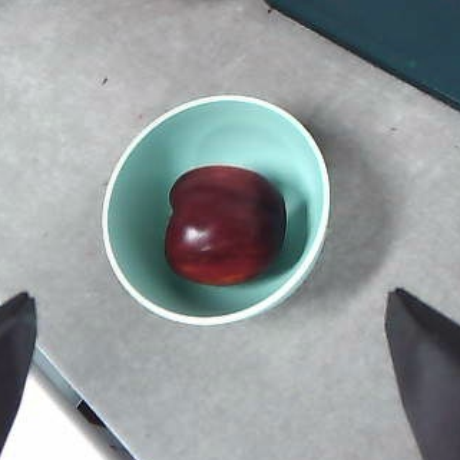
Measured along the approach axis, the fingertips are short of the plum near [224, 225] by 7 inches.
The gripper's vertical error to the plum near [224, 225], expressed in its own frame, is 3 inches down.
